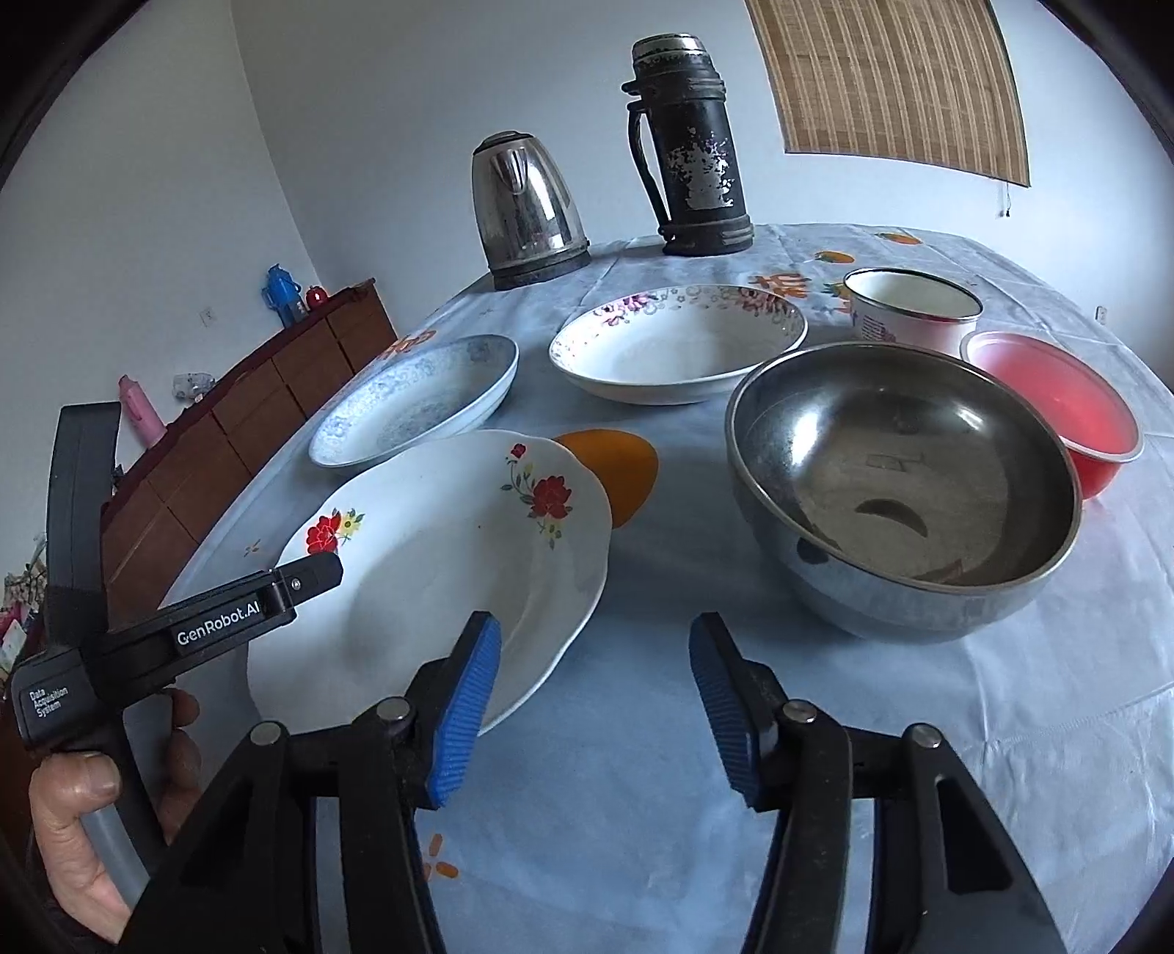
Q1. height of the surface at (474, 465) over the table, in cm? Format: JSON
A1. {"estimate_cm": 2.1}

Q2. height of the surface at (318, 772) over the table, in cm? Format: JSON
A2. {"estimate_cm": 8.1}

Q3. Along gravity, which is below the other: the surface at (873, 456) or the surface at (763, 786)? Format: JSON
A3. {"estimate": "surface at (873, 456)"}

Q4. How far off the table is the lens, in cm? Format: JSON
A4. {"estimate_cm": 14.1}

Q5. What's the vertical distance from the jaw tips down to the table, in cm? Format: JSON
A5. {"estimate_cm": 3.0}

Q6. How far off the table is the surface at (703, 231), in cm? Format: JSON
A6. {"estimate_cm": 3.4}

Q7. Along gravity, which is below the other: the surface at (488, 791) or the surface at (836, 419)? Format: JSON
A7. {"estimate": "surface at (488, 791)"}

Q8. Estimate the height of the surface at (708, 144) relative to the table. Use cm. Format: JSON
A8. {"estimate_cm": 15.6}

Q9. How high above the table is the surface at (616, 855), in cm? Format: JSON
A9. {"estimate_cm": 0.0}

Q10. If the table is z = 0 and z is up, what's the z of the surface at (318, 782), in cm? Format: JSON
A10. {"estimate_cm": 8.0}

